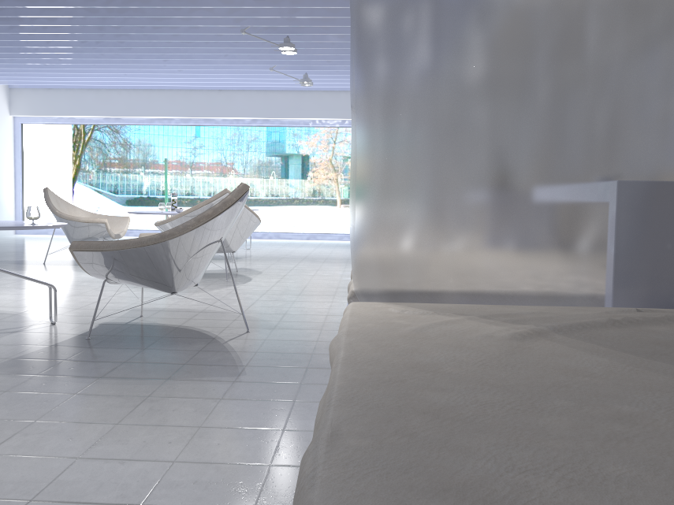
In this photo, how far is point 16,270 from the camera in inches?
245

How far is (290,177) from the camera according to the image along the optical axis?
13270 millimetres

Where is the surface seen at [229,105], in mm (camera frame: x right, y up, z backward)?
(-1775, 2409, -11452)

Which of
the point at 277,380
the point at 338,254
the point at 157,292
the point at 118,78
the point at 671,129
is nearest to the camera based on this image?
the point at 671,129

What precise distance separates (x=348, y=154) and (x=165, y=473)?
11730mm

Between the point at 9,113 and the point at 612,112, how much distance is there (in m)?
11.6

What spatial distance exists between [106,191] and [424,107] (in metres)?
12.4

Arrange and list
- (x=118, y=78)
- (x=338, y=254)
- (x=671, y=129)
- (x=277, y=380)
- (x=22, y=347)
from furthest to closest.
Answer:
1. (x=118, y=78)
2. (x=338, y=254)
3. (x=22, y=347)
4. (x=277, y=380)
5. (x=671, y=129)

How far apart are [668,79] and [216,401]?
170 centimetres

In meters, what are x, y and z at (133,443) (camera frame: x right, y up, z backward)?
(-0.56, -0.53, -1.92)

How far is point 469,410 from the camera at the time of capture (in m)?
0.94

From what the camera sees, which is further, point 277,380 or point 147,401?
point 277,380

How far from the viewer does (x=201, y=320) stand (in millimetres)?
3873

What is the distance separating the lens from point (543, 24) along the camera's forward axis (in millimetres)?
2005

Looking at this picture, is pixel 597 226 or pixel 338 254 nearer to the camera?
pixel 597 226

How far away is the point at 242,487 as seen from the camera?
5.40 feet

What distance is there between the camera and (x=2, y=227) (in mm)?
3132

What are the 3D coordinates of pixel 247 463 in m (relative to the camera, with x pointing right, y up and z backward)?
(-0.23, -0.54, -1.79)

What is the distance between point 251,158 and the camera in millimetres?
13273

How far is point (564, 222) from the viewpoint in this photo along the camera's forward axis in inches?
80.5

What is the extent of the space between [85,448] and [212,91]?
1017 cm

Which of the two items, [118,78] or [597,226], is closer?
[597,226]

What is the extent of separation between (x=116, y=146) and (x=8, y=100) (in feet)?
7.36
